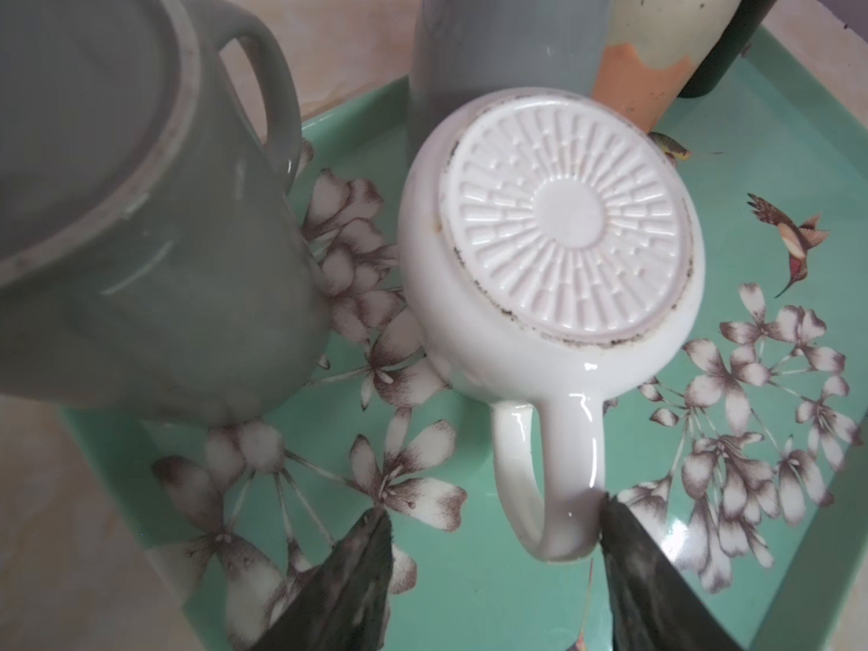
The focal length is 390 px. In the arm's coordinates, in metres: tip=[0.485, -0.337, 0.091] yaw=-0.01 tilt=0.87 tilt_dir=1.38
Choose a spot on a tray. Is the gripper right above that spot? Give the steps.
Tray: pixel (487, 609)
Where the gripper would land: (456, 511)
Error right in the image ≈ 0.013 m
Error up in the image ≈ -0.033 m
Image right, in the arm's axes = (cos(yaw), sin(yaw)) = (cos(-0.01), sin(-0.01)) = (1.000, -0.010)
Image up, in the arm's axes = (-sin(yaw), cos(yaw)) = (0.010, 1.000)
Move = error right × image right + error up × image up = 0.013 × (1.000, -0.010) + (-0.033) × (0.010, 1.000) = (0.013, -0.033) m
Goal = tip + move = (0.485, -0.337) + (0.013, -0.033) = (0.498, -0.370) m
Distance to move = √(0.013² + (-0.033)²) = 0.035 m
Lined up (within 0.02 m)? 0.035 ≥ 0.02, so no
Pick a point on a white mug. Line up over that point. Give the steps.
White mug: pixel (549, 237)
Where the gripper would land: (456, 511)
Error right in the image ≈ 0.011 m
Error up in the image ≈ 0.068 m
Image right, in the arm's axes = (cos(yaw), sin(yaw)) = (cos(-0.01), sin(-0.01)) = (1.000, -0.010)
Image up, in the arm's axes = (-sin(yaw), cos(yaw)) = (0.010, 1.000)
Move = error right × image right + error up × image up = 0.011 × (1.000, -0.010) + 0.068 × (0.010, 1.000) = (0.012, 0.068) m
Goal = tip + move = (0.485, -0.337) + (0.012, 0.068) = (0.497, -0.269) m
Distance to move = √(0.012² + 0.068²) = 0.069 m
Lined up before the move (within 0.02 m)? 0.069 ≥ 0.02, so no
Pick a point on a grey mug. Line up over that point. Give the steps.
Grey mug: pixel (124, 273)
Where the gripper would land: (456, 511)
Error right in the image ≈ -0.069 m
Error up in the image ≈ 0.039 m
Image right, in the arm's axes = (cos(yaw), sin(yaw)) = (cos(-0.01), sin(-0.01)) = (1.000, -0.010)
Image up, in the arm's axes = (-sin(yaw), cos(yaw)) = (0.010, 1.000)
Move = error right × image right + error up × image up = -0.069 × (1.000, -0.010) + 0.039 × (0.010, 1.000) = (-0.069, 0.040) m
Goal = tip + move = (0.485, -0.337) + (-0.069, 0.040) = (0.416, -0.297) m
Distance to move = √((-0.069)² + 0.040²) = 0.080 m
Lined up before the move (within 0.02 m)? 0.080 ≥ 0.02, so no
